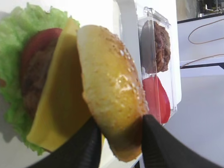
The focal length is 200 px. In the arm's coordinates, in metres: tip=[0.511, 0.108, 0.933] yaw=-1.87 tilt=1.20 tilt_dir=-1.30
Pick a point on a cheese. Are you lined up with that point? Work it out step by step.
Cheese: pixel (58, 108)
Spot straight below the gripper: (121, 137)
Error right in the image ~ -0.019 m
Error up in the image ~ 0.017 m
Image right, in the arm's axes = (cos(yaw), sin(yaw)) = (cos(-1.87), sin(-1.87)) = (-0.295, -0.956)
Image up, in the arm's axes = (-sin(yaw), cos(yaw)) = (0.956, -0.295)
Move = error right * image right + error up * image up = -0.019 * (-0.295, -0.956) + 0.017 * (0.956, -0.295) = (0.022, 0.013) m
Target = tip + move = (0.511, 0.108) + (0.022, 0.013) = (0.533, 0.121) m
Distance to move = sqrt(0.022**2 + 0.013**2) = 0.026 m
Lined up (within 0.02 m)? 0.026 >= 0.02, so no
